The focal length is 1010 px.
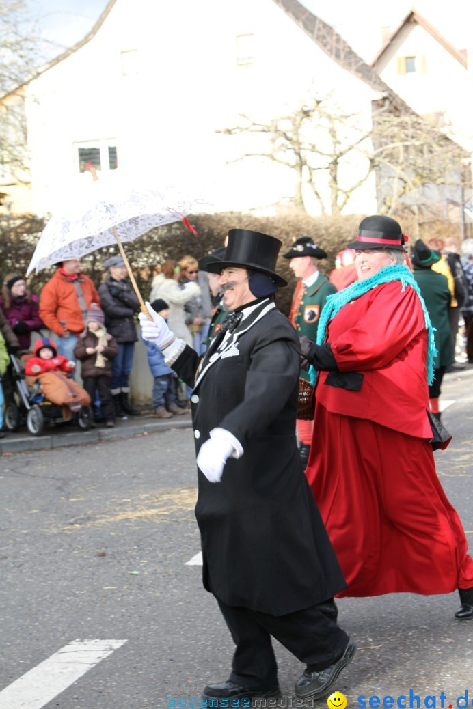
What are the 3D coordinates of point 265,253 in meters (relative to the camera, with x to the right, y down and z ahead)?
(0.11, -0.40, 4.00)

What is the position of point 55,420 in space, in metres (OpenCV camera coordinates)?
(-2.04, 0.74, 11.45)

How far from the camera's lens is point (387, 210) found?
24.6m

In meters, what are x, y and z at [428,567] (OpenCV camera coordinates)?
(0.88, 0.98, 4.64)

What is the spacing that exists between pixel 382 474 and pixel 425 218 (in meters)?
26.0

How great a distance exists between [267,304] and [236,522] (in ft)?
2.82

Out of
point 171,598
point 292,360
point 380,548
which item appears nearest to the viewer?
point 292,360

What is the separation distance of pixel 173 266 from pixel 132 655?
8.59 metres

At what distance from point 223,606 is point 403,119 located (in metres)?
21.0

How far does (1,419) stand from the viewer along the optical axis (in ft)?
36.9

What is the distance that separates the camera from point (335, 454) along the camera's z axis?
479 centimetres

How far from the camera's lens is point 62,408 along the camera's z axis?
11.3 m

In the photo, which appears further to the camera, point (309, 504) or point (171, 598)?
point (171, 598)

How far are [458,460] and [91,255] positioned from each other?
6.41 meters

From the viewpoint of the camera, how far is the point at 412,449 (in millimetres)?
4721

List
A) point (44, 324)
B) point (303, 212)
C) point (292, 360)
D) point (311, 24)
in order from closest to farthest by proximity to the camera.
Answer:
point (292, 360) → point (44, 324) → point (303, 212) → point (311, 24)

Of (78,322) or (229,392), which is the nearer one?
(229,392)

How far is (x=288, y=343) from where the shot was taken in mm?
3823

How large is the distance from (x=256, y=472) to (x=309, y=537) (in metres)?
0.34

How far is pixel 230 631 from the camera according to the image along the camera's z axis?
13.2 ft

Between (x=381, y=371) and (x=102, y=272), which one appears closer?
(x=381, y=371)

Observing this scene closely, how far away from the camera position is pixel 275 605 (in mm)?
3743

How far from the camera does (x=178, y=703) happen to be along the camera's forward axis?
409 cm
